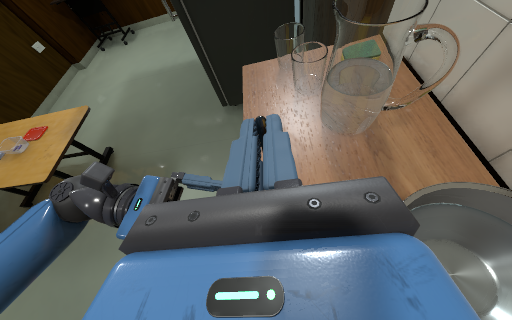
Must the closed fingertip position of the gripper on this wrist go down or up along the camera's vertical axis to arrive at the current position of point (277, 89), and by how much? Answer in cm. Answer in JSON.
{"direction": "up", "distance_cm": 17.2}

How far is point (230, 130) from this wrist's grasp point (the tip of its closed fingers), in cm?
143.0

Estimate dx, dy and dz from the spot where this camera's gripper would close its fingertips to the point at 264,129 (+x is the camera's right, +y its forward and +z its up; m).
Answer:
(0.001, -0.004, 0.001)

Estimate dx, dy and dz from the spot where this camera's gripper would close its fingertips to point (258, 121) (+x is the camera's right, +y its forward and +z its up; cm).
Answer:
(-0.4, -0.9, 0.7)

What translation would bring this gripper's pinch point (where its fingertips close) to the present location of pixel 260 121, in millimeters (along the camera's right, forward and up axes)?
(-3, -9, 7)

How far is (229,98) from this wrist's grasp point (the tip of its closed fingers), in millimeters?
1520

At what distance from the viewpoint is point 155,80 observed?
7.211ft

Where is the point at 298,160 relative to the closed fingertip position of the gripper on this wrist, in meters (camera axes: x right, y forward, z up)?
(0.083, 0.231, -0.025)

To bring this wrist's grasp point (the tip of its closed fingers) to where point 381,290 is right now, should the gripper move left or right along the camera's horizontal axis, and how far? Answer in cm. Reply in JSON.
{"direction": "right", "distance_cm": 2.1}

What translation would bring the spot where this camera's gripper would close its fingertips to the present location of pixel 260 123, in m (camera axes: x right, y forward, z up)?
(-0.003, -0.008, 0.005)

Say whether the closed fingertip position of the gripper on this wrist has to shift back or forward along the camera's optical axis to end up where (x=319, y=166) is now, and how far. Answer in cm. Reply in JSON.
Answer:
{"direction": "forward", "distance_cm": 21.5}

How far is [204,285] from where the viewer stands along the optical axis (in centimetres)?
4.7

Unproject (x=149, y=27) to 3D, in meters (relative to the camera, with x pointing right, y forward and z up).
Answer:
(-1.807, 3.080, 2.248)

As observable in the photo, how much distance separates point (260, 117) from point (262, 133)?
15 millimetres

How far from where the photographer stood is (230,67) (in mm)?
1324

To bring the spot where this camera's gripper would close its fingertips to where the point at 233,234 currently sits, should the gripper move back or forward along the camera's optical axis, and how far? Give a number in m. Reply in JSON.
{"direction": "back", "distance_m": 0.094}

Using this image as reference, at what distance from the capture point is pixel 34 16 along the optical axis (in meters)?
2.26

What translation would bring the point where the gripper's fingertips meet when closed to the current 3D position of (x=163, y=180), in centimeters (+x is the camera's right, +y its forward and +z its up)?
(-15.0, 13.2, -5.6)
